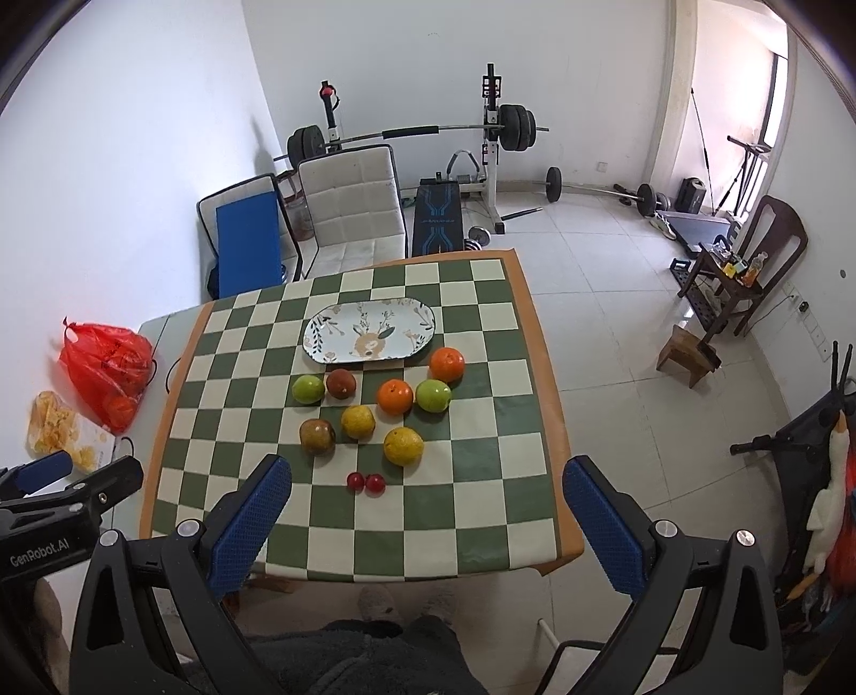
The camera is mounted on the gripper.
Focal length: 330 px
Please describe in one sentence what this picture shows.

The picture shows a room in which assorted fruit and a decorated plate rest on a table with a green and white checkered covering, with chairs and weightlifting equipment in the background and gripper arms in the foreground.

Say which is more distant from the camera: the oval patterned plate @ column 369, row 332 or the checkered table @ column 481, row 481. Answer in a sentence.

Between the checkered table @ column 481, row 481 and the oval patterned plate @ column 369, row 332, the one that lies farther from the camera is the oval patterned plate.

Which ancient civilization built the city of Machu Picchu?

Machu Picchu was built by the Inca civilization in the fifteenth century.

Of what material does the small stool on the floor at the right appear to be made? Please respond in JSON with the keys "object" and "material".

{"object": "small stool", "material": "wood"}

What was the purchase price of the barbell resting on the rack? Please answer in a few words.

The photo cannot show its price.

